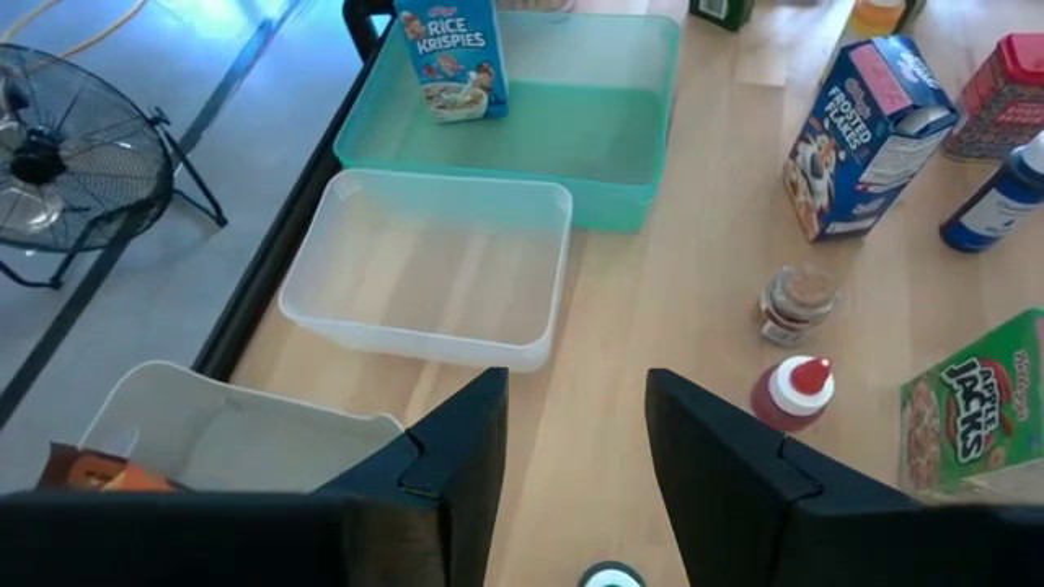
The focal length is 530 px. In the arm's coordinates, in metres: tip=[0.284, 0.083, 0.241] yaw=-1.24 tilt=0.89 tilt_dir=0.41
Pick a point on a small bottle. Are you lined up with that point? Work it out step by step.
Small bottle: pixel (791, 392)
Where the gripper would land, going straight down: (583, 536)
Gap right in the picture ≈ 0.105 m
Gap up in the picture ≈ 0.054 m
Picture right, in the arm's axes = (cos(yaw), sin(yaw)) = (cos(-1.24), sin(-1.24)) = (0.325, -0.946)
Picture up, in the arm's axes = (-sin(yaw), cos(yaw)) = (0.946, 0.325)
Move = gap right × picture right + gap up × picture up = 0.105 × (0.325, -0.946) + 0.054 × (0.946, 0.325) = (0.085, -0.082) m
Target = tip + move = (0.284, 0.083) + (0.085, -0.082) = (0.369, 0.001) m
Length of the move = √(0.085² + (-0.082)²) = 0.118 m
Lined up (within 0.02 m)? 0.118 ≥ 0.02, so no
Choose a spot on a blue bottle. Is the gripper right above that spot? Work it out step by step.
Blue bottle: pixel (1008, 194)
Where the gripper would land, going straight down: (583, 536)
Gap right in the picture ≈ 0.282 m
Gap up in the picture ≈ 0.191 m
Picture right, in the arm's axes = (cos(yaw), sin(yaw)) = (cos(-1.24), sin(-1.24)) = (0.325, -0.946)
Picture up, in the arm's axes = (-sin(yaw), cos(yaw)) = (0.946, 0.325)
Move = gap right × picture right + gap up × picture up = 0.282 × (0.325, -0.946) + 0.191 × (0.946, 0.325) = (0.272, -0.205) m
Target = tip + move = (0.284, 0.083) + (0.272, -0.205) = (0.556, -0.122) m
Length of the move = √(0.272² + (-0.205)²) = 0.341 m
Lined up (within 0.02 m)? 0.341 ≥ 0.02, so no
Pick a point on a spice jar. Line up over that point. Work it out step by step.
Spice jar: pixel (800, 295)
Where the gripper would land, going straight down: (583, 536)
Gap right in the picture ≈ 0.139 m
Gap up in the picture ≈ 0.128 m
Picture right, in the arm's axes = (cos(yaw), sin(yaw)) = (cos(-1.24), sin(-1.24)) = (0.325, -0.946)
Picture up, in the arm's axes = (-sin(yaw), cos(yaw)) = (0.946, 0.325)
Move = gap right × picture right + gap up × picture up = 0.139 × (0.325, -0.946) + 0.128 × (0.946, 0.325) = (0.166, -0.090) m
Target = tip + move = (0.284, 0.083) + (0.166, -0.090) = (0.450, -0.007) m
Length of the move = √(0.166² + (-0.090)²) = 0.189 m
Lined up to begin with (within 0.02 m)? 0.189 ≥ 0.02, so no
